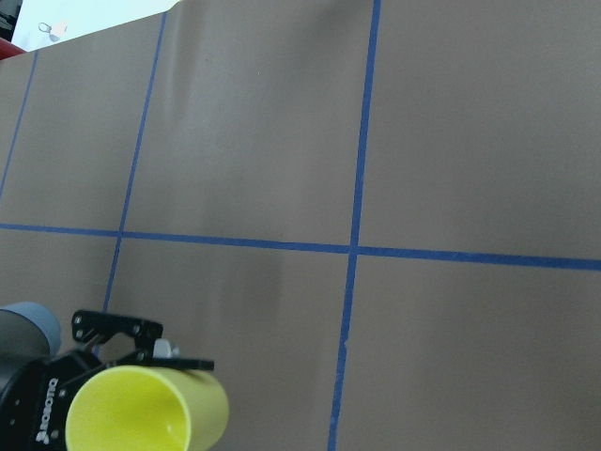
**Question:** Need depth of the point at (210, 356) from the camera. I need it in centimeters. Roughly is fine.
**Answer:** About 53 cm.

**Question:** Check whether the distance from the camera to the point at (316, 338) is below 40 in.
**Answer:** Yep.

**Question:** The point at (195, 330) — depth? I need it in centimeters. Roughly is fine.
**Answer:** About 55 cm.

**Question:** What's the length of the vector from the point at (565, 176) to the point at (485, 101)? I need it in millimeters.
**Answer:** About 108 mm.

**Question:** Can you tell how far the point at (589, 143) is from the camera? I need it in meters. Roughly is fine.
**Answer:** About 0.40 m.

